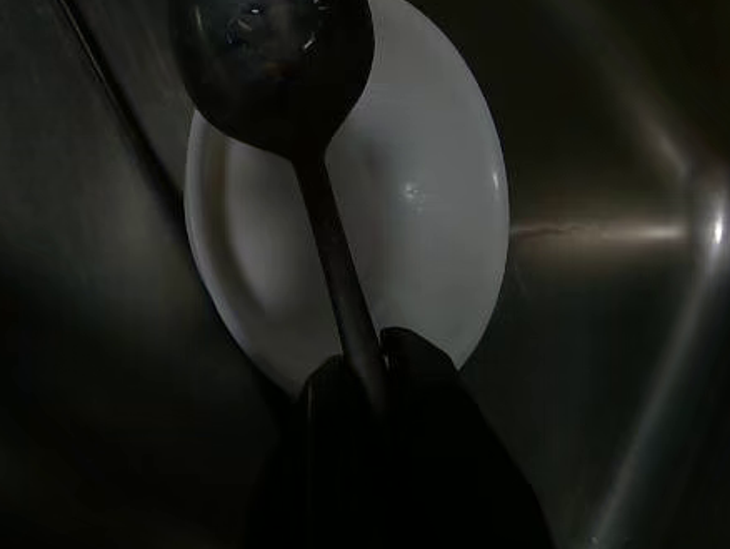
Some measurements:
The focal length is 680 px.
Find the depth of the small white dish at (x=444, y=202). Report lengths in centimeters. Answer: ~24.2 centimeters.
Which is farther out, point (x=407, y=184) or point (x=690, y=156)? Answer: Point (x=690, y=156).
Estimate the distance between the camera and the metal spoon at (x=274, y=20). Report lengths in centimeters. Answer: ~11.0 centimeters.
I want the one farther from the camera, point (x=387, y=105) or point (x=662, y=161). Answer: Point (x=662, y=161).
